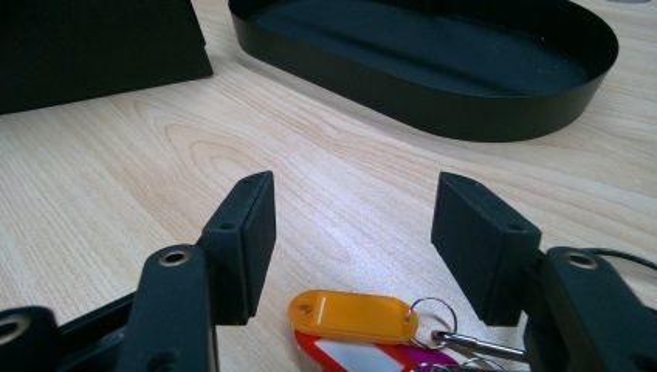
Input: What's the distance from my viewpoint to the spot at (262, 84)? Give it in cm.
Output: Close to 24.6 cm.
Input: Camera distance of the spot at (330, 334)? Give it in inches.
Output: Roughly 4.6 in.
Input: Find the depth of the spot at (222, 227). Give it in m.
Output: I'd say 0.072 m.
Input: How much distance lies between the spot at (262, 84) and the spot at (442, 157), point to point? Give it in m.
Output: 0.139 m
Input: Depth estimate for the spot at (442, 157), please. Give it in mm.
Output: It's 185 mm away.
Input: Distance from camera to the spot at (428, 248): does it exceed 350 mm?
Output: No
